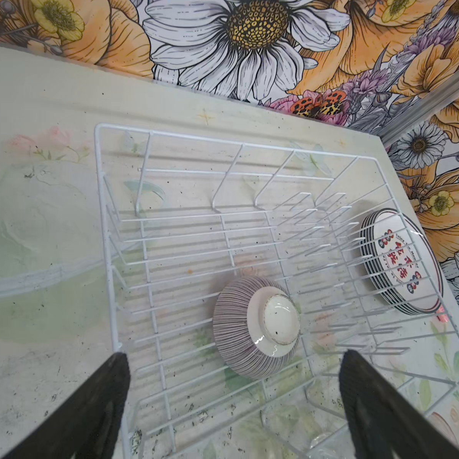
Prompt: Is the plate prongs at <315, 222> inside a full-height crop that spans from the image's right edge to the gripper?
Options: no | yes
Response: yes

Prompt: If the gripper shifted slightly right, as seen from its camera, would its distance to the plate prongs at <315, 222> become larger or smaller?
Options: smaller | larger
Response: smaller

